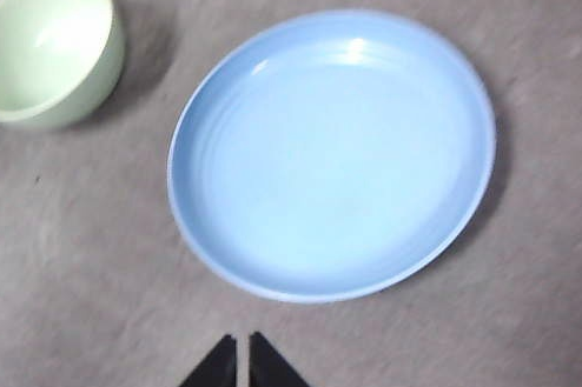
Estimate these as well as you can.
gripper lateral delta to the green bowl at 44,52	Left 17 cm.
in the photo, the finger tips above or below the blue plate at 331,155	Below.
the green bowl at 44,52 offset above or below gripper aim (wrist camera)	Up 4 cm.
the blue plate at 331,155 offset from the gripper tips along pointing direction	24 cm.
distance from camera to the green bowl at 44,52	46 cm.
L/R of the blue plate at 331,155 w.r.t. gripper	Right.
